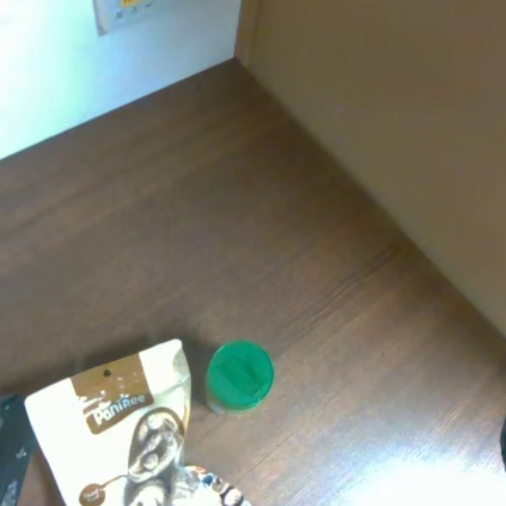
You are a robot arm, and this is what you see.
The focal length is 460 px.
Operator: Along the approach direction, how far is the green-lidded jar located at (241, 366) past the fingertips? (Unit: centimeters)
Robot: about 29.3 centimeters
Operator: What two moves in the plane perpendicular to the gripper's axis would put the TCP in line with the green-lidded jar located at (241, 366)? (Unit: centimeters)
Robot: left 3.1 centimeters, down 22.0 centimeters
